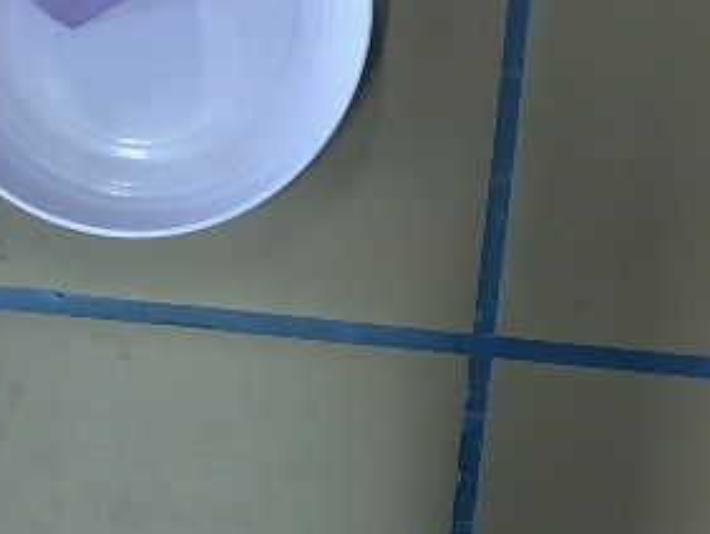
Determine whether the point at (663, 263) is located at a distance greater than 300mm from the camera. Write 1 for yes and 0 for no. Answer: 1
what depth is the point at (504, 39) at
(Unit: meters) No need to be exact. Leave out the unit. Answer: 0.51
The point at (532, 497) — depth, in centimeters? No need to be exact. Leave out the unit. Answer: 53
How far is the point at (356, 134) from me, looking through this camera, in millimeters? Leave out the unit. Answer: 515
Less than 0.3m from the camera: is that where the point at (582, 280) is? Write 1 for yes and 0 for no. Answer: 0
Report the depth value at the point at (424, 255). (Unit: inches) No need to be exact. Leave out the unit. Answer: 20
